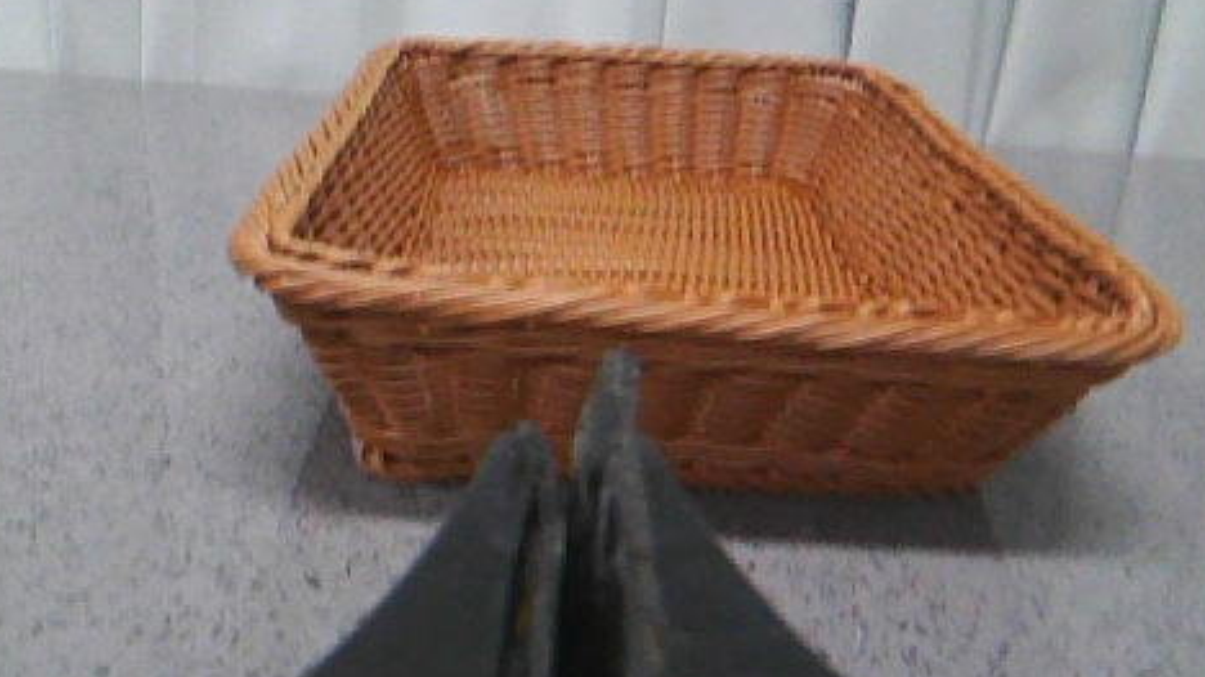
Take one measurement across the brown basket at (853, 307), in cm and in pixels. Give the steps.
Actual size ≈ 23.8 cm
Edges: (232, 253), (1146, 279)
Size in pixels = √((1146 - 232)² + (279 - 253)²) = 914 px
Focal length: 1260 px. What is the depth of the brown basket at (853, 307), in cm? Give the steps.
Distance = focal length × actual size / size in pixels = 1260 × 23.8 / 914 = 32.8 cm
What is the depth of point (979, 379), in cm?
30.6
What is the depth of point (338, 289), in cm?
29.1
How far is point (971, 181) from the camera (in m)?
0.445
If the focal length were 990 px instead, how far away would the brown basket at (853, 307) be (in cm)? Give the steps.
Distance = focal length × actual size / size in pixels = 990 × 23.8 / 914 = 25.8 cm
